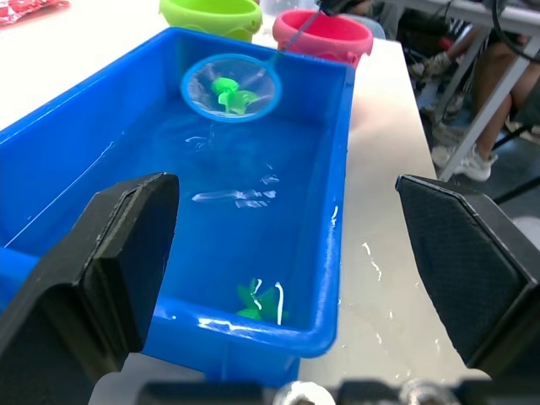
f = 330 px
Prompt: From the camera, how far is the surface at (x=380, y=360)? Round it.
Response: Roughly 7 in.

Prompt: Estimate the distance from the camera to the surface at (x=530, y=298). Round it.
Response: The surface at (x=530, y=298) sits about 2 in away.

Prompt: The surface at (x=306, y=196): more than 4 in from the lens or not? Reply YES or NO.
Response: YES.

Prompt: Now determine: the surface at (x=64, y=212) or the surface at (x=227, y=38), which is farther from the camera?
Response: The surface at (x=227, y=38) is further away.

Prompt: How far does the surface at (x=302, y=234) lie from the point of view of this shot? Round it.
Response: I'd estimate 9 in.

